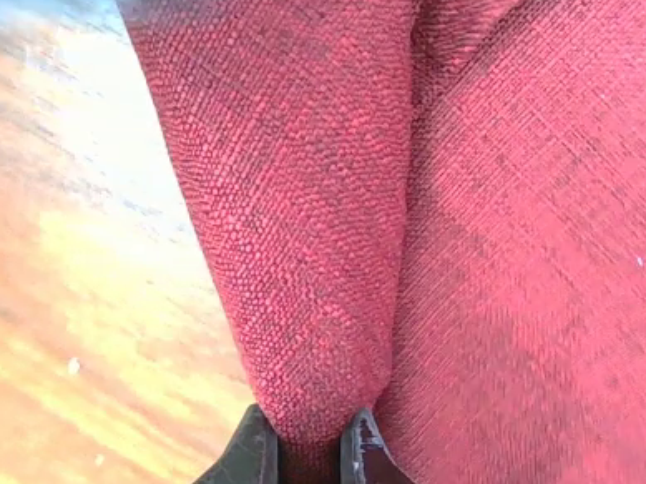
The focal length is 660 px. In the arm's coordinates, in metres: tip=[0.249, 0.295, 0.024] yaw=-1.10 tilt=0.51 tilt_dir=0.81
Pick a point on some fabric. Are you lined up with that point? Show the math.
Fabric: pixel (510, 177)
Spot straight below the gripper: (312, 420)
Gap right in the picture ≈ 0.038 m
Gap up in the picture ≈ 0.053 m
Picture right, in the arm's axes = (cos(yaw), sin(yaw)) = (cos(-1.10), sin(-1.10)) = (0.454, -0.891)
Picture up, in the arm's axes = (-sin(yaw), cos(yaw)) = (0.891, 0.454)
Move = gap right * picture right + gap up * picture up = 0.038 * (0.454, -0.891) + 0.053 * (0.891, 0.454) = (0.064, -0.010) m
New position = tip + move = (0.249, 0.295) + (0.064, -0.010) = (0.313, 0.285) m
Length of the move = sqrt(0.064^2 + (-0.010)^2) = 0.065 m
Lined up (within 0.02 m)? 0.065 >= 0.02, so no
